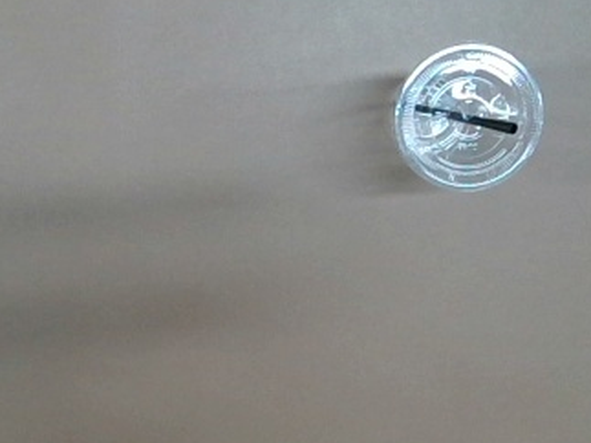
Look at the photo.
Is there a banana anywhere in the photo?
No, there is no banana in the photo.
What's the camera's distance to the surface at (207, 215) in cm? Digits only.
62.4
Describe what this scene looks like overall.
The camera looks down on a plain, grayish-brown surface that is mostly empty. A clear plastic cup with a lid and a black straw is near the upper right. Soft, dark shadows stretch across the left side.
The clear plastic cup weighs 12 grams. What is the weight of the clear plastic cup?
12 grams
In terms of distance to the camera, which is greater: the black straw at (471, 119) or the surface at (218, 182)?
surface at (218, 182)
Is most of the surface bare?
Yes, most of it is.
